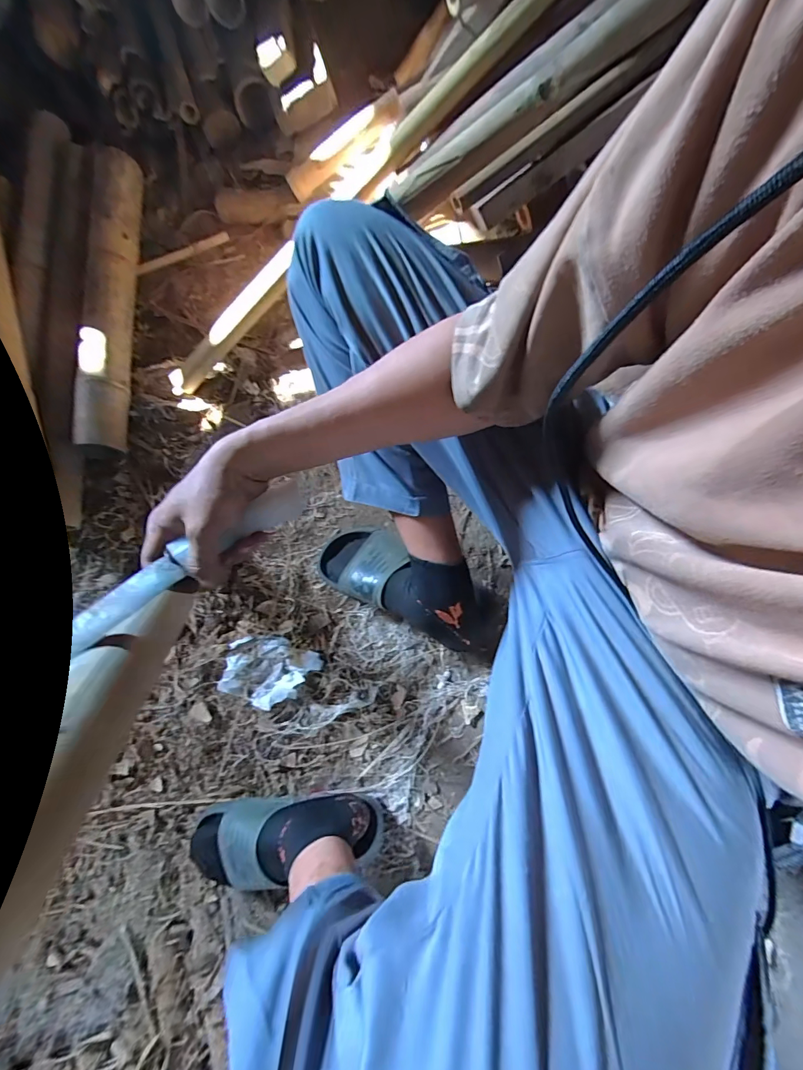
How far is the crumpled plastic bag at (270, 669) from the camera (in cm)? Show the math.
Endpoints: (230, 645), (306, 681)
Real size ≈ 13.5 cm
Size in pixels = √((306 - 230)² + (681 - 645)²) = 84 px
Focal length ≈ 420 px
Depth = focal length · real size / size in pixels = 420 · 13.5 / 84 = 67.5 cm
